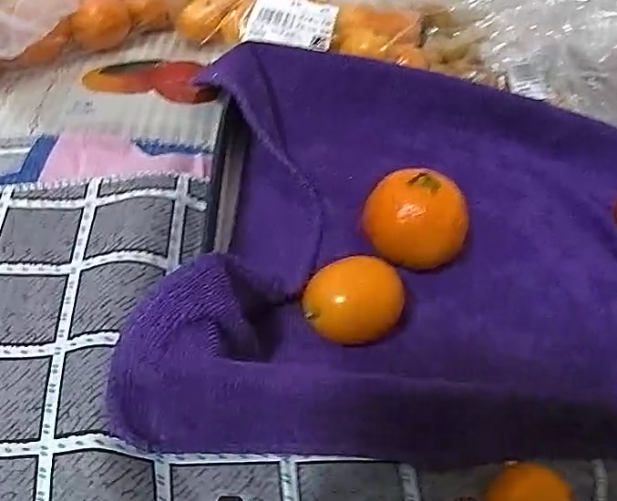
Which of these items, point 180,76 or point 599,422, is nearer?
point 599,422

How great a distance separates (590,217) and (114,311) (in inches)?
10.04

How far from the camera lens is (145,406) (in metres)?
0.16

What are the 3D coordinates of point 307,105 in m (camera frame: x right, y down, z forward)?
(-0.001, -0.079, 0.295)

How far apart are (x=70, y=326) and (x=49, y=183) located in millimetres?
86

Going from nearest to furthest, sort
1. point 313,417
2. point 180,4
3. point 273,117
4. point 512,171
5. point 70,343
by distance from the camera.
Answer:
point 313,417
point 70,343
point 273,117
point 512,171
point 180,4

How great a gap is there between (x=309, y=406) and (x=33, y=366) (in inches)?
3.96

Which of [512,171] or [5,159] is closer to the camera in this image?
[5,159]

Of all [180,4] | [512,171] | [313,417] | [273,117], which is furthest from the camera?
[180,4]

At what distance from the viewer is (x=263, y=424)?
0.539ft

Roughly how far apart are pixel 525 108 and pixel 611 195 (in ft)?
0.25

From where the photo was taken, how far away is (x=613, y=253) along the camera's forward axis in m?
0.28

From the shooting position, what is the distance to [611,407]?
0.17m

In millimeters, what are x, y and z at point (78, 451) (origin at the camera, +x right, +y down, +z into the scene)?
(-73, 60, 158)

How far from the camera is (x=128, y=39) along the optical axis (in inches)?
13.75

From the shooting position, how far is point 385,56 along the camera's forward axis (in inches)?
13.12

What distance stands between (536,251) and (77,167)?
9.00 inches

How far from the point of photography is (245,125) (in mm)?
258

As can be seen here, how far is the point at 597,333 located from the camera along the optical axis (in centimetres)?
24.0

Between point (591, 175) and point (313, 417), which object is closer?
point (313, 417)

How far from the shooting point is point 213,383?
0.15 meters

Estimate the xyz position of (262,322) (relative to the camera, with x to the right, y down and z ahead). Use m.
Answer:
(-0.017, 0.026, 0.202)

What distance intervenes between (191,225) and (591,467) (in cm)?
19.5
